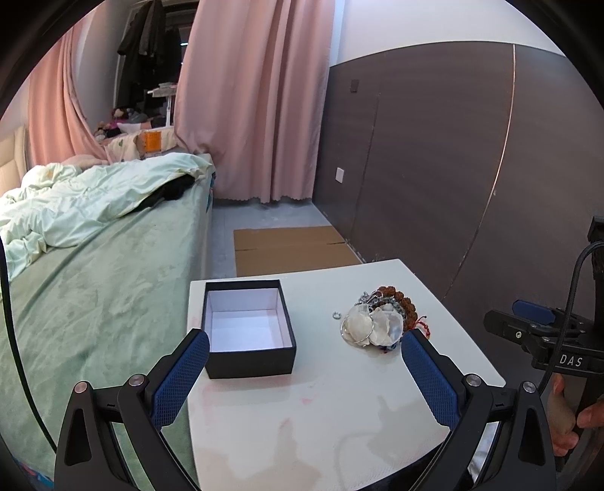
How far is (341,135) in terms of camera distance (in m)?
1.316

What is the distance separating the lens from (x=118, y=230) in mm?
467

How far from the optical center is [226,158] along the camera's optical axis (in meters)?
1.432

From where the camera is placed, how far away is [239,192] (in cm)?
161.9

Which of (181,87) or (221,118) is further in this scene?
(221,118)

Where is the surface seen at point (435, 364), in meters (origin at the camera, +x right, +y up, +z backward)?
(0.051, -0.040, -0.074)

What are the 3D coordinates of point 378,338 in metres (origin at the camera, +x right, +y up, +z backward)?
(0.099, -0.102, -0.290)

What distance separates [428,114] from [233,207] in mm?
1440

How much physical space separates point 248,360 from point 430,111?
0.969m

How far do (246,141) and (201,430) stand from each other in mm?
1587

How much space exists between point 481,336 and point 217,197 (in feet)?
5.724

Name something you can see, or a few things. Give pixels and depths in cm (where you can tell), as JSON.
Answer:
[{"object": "small silver ring", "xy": [336, 314]}, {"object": "green cover", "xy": [94, 283]}, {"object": "dark panelled wall", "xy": [453, 170], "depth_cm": 63.1}, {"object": "open black box", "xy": [247, 332], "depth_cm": 29.9}, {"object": "white table", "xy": [340, 416], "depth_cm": 21.7}]

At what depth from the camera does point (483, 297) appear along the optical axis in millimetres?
566

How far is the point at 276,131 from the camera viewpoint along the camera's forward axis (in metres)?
1.409

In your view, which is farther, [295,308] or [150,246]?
[150,246]

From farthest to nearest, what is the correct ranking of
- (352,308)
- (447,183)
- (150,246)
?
1. (447,183)
2. (150,246)
3. (352,308)

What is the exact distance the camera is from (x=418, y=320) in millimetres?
334

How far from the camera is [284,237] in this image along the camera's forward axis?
1.388 m
